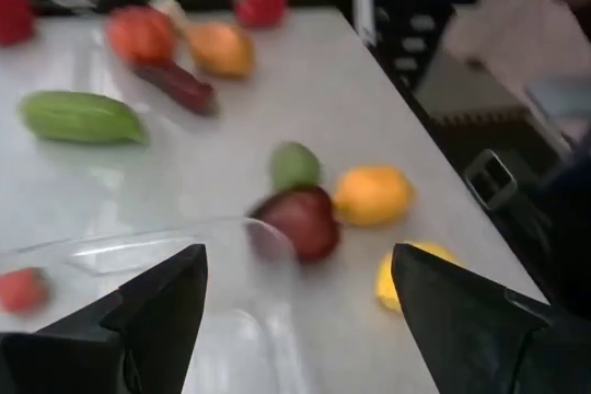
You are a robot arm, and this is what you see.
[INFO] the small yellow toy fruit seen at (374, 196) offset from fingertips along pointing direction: 192 mm
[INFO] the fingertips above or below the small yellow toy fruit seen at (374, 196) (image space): below
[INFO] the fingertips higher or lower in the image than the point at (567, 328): higher
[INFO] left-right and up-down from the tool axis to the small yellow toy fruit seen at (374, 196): right 82 mm; down 46 mm
